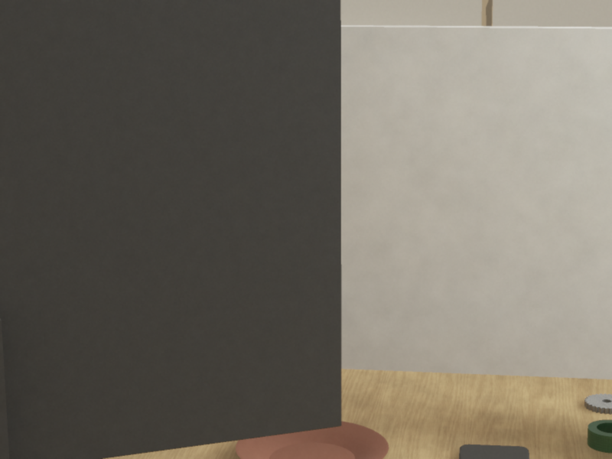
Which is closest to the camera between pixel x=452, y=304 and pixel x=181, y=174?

pixel x=181, y=174

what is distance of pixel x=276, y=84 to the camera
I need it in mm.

~1163 mm

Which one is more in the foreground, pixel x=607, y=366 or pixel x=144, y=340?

pixel x=144, y=340

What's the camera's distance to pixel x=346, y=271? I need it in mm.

~2119 mm

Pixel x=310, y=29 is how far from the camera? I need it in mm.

~1163 mm

